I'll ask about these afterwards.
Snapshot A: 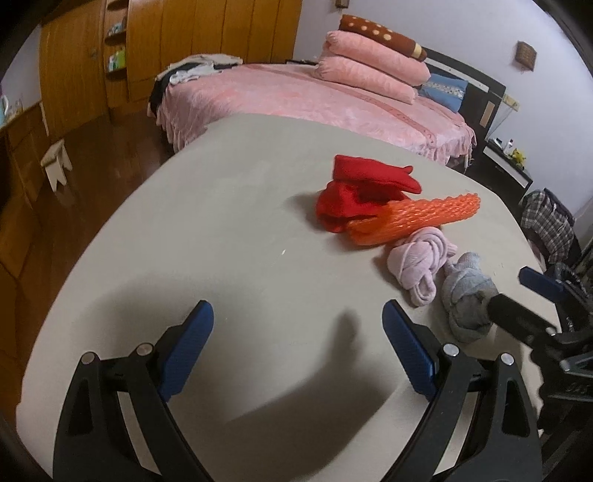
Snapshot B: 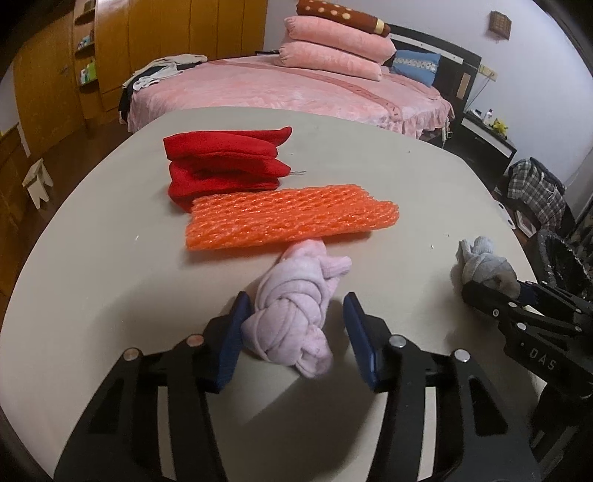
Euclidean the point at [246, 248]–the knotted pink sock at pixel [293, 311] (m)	0.067
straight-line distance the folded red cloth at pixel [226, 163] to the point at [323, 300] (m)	0.104
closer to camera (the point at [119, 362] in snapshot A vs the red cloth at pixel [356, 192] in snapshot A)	point at [119, 362] in snapshot A
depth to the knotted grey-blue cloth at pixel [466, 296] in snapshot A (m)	0.123
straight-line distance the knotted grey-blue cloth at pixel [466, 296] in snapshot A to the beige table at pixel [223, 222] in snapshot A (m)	0.191
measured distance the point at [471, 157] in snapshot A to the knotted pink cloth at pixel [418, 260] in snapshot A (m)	1.863
